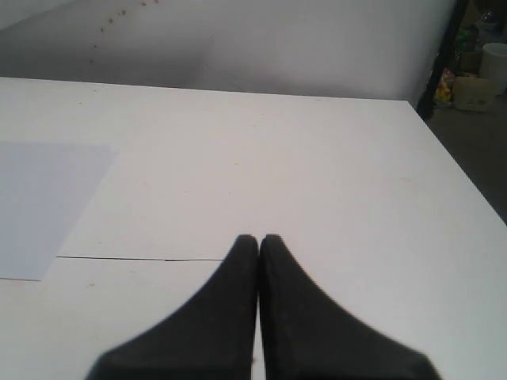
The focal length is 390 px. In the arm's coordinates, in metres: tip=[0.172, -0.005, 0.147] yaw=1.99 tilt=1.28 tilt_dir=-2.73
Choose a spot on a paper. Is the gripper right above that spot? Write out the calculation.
Paper: pixel (50, 181)
Going straight down, the gripper lands: below the picture
Gap right in the picture ≈ -0.212 m
Gap up in the picture ≈ 0.265 m
Picture right, in the arm's axes = (cos(yaw), sin(yaw)) = (cos(1.99), sin(1.99)) = (-0.407, 0.913)
Picture up, in the arm's axes = (-sin(yaw), cos(yaw)) = (-0.913, -0.407)
Move = gap right * picture right + gap up * picture up = -0.212 * (-0.407, 0.913) + 0.265 * (-0.913, -0.407) = (-0.156, -0.301) m
Target = tip + move = (0.172, -0.005) + (-0.156, -0.301) = (0.016, -0.306) m
Length of the move = sqrt((-0.156)^2 + (-0.301)^2) = 0.339 m
Lined up (within 0.02 m)? 0.339 >= 0.02, so no
